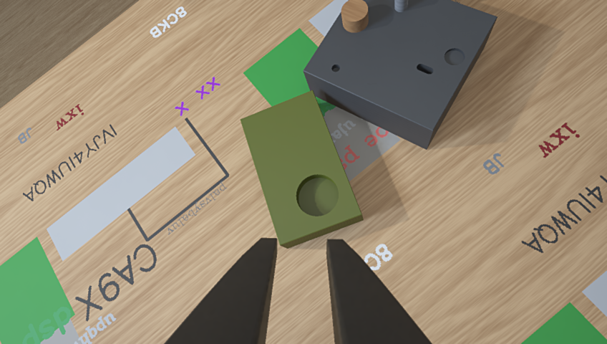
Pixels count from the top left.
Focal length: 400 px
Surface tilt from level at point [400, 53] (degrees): 0
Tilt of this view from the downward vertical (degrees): 19
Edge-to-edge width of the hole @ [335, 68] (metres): 0.007
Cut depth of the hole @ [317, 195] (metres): 0.011
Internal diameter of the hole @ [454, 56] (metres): 0.015
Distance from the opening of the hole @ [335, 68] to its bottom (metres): 0.005
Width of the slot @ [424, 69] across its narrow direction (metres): 0.006
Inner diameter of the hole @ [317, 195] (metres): 0.034
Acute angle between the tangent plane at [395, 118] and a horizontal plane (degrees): 90
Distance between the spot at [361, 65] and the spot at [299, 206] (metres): 0.124
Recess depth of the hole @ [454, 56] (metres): 0.003
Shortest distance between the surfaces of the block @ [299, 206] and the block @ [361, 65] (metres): 0.005
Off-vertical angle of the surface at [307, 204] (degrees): 90
